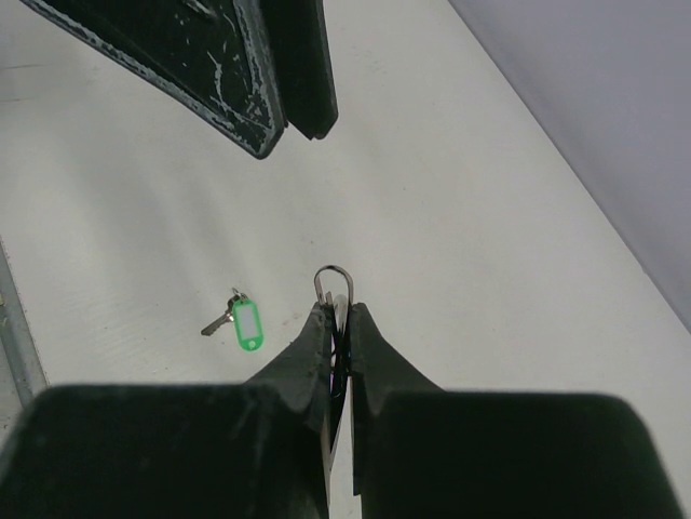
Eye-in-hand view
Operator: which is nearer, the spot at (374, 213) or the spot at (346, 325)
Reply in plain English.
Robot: The spot at (346, 325) is the nearer one.
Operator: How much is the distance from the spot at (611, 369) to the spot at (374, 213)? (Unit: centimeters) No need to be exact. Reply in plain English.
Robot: 34 centimetres or so.
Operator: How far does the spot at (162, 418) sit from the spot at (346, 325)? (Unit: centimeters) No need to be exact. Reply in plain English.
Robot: Best guess: 9 centimetres.
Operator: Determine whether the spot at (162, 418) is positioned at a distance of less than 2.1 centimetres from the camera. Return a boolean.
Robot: False
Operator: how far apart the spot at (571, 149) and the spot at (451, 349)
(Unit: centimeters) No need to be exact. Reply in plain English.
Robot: They're about 42 centimetres apart.
